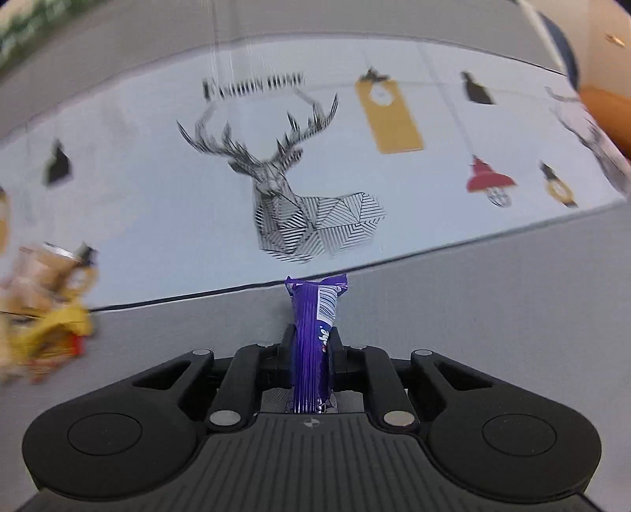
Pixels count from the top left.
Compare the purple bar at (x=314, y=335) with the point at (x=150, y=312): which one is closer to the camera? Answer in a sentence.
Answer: That's the purple bar at (x=314, y=335).
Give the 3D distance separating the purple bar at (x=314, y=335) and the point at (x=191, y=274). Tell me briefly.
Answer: roughly 17.3 cm
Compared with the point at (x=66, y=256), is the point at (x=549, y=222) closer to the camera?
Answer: No.
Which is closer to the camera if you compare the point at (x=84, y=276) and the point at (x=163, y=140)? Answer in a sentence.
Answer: It looks like the point at (x=84, y=276) is nearer.
